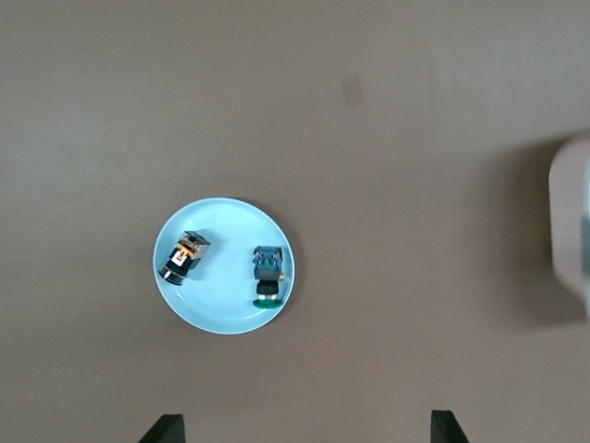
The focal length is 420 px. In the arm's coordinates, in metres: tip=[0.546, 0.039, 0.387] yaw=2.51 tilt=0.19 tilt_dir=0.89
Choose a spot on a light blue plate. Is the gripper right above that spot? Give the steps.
Light blue plate: at (215, 298)
Going straight down, the gripper lands at: (331, 228)
Error right in the picture ≈ -0.161 m
Error up in the picture ≈ -0.094 m
Picture right, in the arm's axes = (cos(yaw), sin(yaw)) = (cos(2.51), sin(2.51)) = (-0.807, 0.590)
Picture up, in the arm's axes = (-sin(yaw), cos(yaw)) = (-0.590, -0.807)
Move = error right × picture right + error up × picture up = -0.161 × (-0.807, 0.590) + (-0.094) × (-0.590, -0.807) = (0.185, -0.019) m
Target = tip + move = (0.546, 0.039) + (0.185, -0.019) = (0.731, 0.020) m
Length of the move = √(0.185² + (-0.019)²) = 0.186 m
Lined up (within 0.02 m)? 0.186 ≥ 0.02, so no
